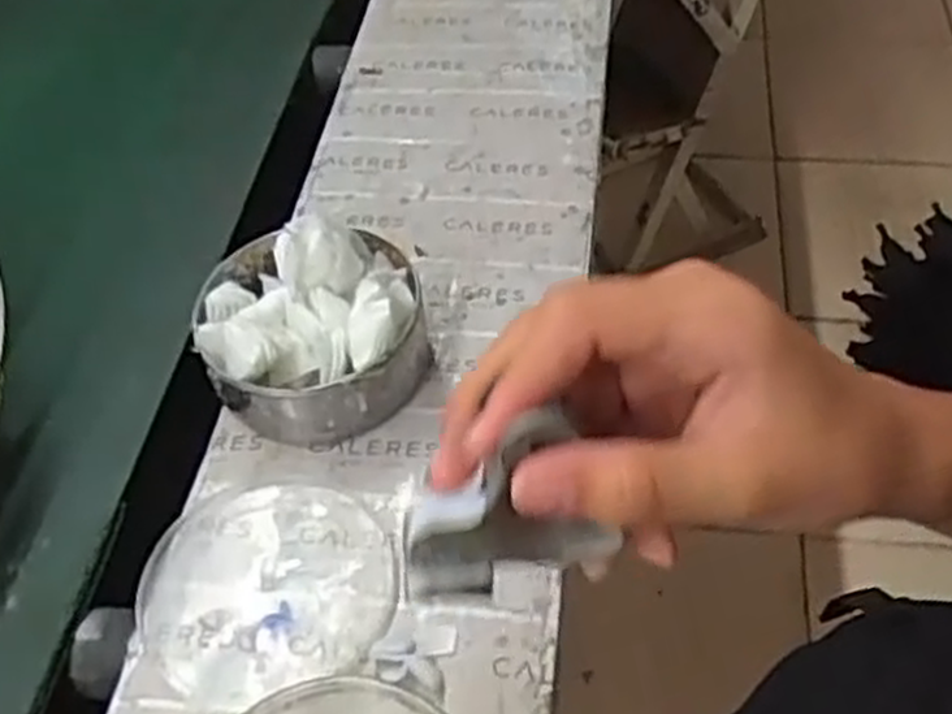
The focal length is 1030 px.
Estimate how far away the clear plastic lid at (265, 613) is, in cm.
49.5
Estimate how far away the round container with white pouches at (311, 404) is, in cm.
55.2
